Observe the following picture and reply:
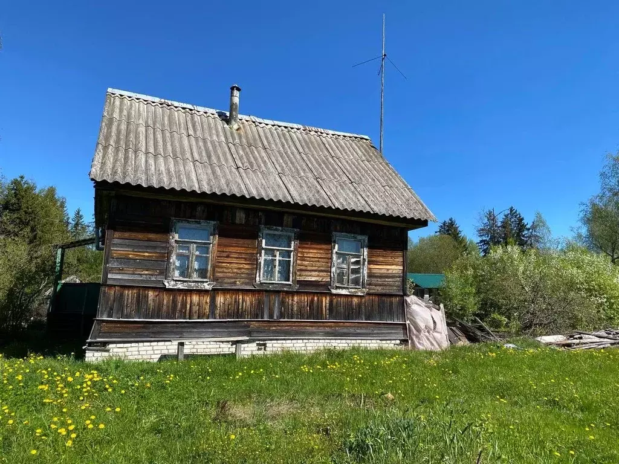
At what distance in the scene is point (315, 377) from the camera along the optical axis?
6953 millimetres

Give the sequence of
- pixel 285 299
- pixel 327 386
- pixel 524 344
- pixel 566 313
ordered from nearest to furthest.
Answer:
pixel 327 386 → pixel 285 299 → pixel 524 344 → pixel 566 313

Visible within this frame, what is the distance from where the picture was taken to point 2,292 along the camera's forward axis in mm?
11820

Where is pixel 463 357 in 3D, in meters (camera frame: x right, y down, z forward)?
(3.58, 2.91, 9.45)

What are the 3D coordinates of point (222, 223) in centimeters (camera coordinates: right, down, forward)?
(-201, -19, 943)

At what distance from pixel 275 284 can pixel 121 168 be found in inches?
168

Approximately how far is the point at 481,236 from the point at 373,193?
50911 millimetres

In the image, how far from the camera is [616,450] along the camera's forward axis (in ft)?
14.0

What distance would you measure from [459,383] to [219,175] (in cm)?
664

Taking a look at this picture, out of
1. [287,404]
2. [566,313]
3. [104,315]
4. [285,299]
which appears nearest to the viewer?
[287,404]

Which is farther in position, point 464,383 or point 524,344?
point 524,344

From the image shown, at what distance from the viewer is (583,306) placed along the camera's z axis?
1611 cm

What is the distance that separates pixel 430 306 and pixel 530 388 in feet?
18.9

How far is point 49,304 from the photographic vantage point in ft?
44.5

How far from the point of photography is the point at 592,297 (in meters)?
17.8

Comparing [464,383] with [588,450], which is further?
[464,383]

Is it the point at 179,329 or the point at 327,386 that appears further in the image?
the point at 179,329

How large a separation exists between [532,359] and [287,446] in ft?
24.9

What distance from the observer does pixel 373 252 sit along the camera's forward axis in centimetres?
1087

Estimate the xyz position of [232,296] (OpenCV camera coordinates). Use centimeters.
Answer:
(-178, 150, 940)

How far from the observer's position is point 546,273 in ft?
57.1

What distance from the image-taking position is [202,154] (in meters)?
10.3

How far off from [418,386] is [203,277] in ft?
16.8
